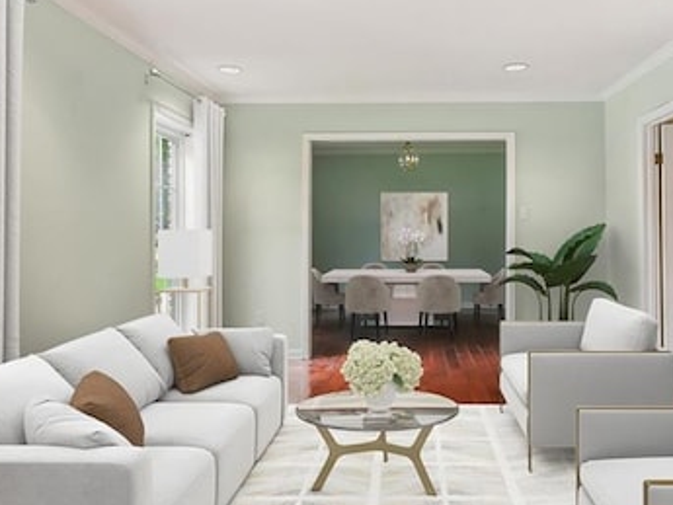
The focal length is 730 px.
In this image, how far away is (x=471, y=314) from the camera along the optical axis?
10.8m

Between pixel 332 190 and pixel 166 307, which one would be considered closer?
pixel 166 307

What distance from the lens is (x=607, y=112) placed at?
21.7ft

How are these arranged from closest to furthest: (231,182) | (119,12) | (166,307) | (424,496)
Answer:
1. (424,496)
2. (119,12)
3. (166,307)
4. (231,182)

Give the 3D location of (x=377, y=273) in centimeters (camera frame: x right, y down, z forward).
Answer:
(51, 25, 869)

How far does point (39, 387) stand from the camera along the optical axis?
2869 millimetres

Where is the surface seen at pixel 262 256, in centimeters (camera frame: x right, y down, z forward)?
(-70, 3, 713)

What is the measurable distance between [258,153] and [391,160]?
443cm

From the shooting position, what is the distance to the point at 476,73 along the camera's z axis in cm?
579

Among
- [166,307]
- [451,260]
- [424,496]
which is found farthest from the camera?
[451,260]

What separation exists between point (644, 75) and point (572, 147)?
51.9 inches

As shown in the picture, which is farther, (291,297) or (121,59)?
(291,297)

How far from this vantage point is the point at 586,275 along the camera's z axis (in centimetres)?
668

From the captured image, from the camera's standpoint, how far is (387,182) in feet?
36.9

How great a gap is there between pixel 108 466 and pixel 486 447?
8.34 ft

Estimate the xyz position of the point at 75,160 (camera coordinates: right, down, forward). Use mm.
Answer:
(-1445, -515, 4216)

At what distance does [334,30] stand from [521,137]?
284 centimetres

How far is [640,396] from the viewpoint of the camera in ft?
12.2

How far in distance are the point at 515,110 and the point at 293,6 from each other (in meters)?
3.30

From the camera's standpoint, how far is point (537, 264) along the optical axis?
6.28 m

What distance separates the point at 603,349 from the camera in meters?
4.19

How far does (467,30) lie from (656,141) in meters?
2.07

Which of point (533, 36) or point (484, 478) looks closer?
point (484, 478)
